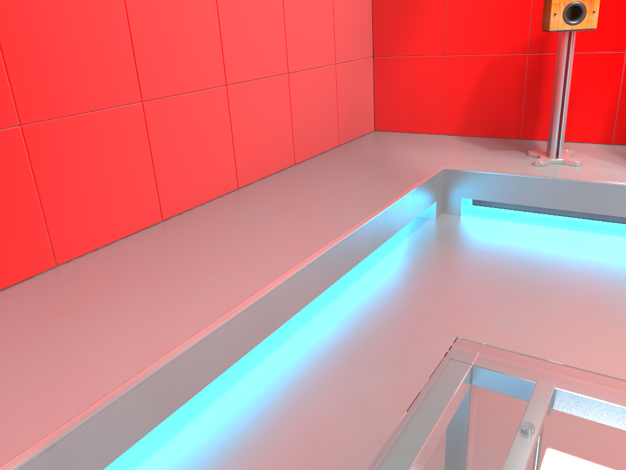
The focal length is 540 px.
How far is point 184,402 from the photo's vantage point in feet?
4.63

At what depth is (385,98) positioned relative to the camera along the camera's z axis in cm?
372

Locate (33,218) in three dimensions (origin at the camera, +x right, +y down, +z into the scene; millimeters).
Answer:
(-941, -57, 1828)

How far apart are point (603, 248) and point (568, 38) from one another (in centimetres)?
101

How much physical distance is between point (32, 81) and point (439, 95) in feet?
8.20

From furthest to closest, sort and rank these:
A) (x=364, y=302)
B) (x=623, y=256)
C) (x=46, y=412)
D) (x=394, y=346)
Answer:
(x=623, y=256), (x=364, y=302), (x=394, y=346), (x=46, y=412)

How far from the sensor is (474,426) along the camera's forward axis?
1.47 ft

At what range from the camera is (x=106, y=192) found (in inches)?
80.8

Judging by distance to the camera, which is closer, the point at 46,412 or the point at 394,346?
the point at 46,412

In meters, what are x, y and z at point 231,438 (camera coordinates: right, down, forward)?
(-0.21, 0.54, 1.43)

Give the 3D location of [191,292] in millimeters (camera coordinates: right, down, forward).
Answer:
(-375, 179, 1675)

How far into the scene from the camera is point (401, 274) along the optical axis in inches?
89.2

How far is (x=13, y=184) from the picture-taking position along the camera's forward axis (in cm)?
175

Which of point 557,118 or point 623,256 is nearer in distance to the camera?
point 623,256

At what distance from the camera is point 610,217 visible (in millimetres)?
2658

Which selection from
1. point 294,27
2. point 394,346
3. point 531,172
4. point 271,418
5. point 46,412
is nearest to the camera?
point 46,412

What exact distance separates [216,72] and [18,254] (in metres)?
1.16

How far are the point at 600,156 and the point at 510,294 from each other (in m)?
1.27

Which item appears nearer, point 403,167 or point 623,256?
point 623,256

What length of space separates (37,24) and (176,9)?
24.2 inches

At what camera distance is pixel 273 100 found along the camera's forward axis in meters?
2.83

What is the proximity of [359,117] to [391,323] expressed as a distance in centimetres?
205

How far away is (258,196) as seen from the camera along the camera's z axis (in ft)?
8.43
